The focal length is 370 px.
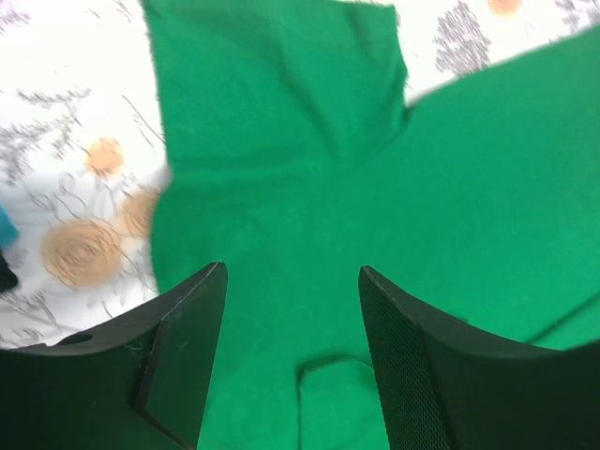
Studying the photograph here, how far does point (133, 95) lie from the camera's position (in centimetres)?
20.3

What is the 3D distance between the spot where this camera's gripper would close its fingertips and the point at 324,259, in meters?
0.111

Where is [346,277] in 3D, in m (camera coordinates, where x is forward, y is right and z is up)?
(0.266, 0.039, -0.035)

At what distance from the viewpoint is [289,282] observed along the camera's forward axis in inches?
9.85

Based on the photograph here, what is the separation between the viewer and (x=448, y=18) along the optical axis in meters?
0.273

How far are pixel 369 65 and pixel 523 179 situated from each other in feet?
0.589

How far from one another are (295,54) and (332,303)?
168 mm

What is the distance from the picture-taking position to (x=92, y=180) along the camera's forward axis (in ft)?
0.660

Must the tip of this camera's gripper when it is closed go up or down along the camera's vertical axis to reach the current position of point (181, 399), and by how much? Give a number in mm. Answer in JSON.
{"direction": "down", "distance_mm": 27}

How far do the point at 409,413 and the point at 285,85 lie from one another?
0.656 feet

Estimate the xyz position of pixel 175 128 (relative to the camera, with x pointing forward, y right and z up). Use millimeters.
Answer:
(213, -68, 58)

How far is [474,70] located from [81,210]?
29.8 cm

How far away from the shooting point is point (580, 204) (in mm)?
351

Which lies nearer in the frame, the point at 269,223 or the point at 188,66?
the point at 188,66

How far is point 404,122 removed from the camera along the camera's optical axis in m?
0.265

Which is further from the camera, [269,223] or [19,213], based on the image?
[269,223]

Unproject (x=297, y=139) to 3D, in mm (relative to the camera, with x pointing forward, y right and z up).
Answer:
(238, 3, 58)

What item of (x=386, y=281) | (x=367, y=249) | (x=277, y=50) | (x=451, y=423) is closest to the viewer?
(x=451, y=423)

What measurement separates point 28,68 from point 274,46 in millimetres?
133

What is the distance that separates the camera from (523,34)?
0.990ft

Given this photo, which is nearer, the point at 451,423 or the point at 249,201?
the point at 451,423

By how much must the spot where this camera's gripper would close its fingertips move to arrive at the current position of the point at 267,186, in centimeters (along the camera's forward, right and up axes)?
(8.5, -1.4, 4.5)

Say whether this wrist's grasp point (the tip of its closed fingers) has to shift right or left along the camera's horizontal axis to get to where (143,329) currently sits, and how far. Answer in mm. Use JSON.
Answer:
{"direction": "left", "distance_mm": 31}

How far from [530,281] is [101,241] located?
356 millimetres

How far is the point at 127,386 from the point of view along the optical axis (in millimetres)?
64

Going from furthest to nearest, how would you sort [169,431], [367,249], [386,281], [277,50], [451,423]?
[367,249]
[277,50]
[386,281]
[169,431]
[451,423]

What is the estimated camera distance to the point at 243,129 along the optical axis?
0.226m
